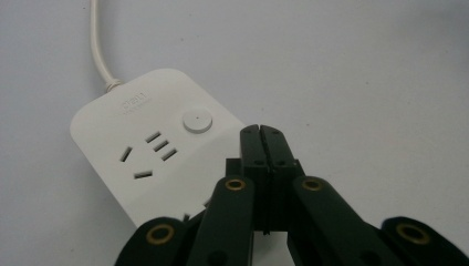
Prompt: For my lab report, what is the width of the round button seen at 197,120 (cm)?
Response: 1.4

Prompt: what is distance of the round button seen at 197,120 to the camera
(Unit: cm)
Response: 12.0

